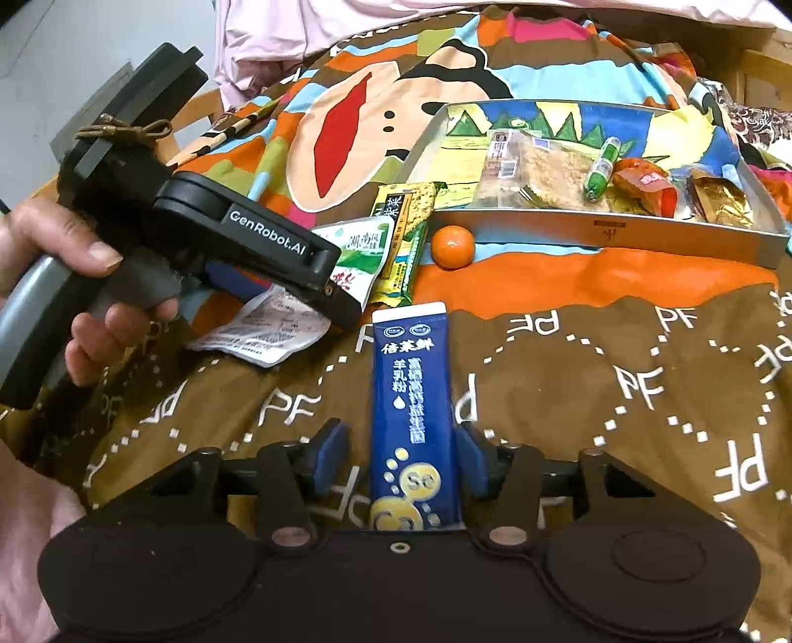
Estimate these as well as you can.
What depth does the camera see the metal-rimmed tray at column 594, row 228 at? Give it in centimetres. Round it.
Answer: Close to 23 cm.
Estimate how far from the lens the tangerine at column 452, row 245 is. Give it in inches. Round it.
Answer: 10 in or so.
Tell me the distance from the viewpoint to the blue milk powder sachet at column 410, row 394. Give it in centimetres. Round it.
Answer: 14 cm or so.
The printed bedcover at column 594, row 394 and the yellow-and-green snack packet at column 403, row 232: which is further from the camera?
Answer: The yellow-and-green snack packet lies farther out.
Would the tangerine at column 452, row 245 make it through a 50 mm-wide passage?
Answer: Yes.
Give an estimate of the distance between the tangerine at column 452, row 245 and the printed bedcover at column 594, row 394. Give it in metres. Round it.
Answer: Around 0.15 m, point to point.
